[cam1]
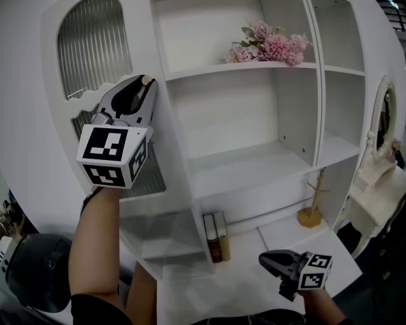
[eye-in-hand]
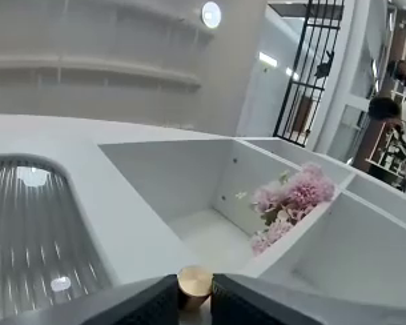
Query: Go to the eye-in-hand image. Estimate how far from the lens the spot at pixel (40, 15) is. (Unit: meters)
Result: 2.55 m
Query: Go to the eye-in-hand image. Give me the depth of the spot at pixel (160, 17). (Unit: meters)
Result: 3.99 m
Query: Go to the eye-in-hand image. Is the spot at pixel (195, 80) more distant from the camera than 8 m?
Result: No
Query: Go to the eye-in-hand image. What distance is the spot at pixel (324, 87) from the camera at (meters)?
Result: 3.74 m
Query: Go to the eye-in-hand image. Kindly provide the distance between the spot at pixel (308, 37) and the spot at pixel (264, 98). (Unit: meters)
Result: 1.96 m
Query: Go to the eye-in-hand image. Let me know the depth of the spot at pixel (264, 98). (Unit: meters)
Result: 5.55 m
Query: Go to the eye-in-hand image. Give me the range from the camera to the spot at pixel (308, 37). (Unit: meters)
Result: 4.08 m
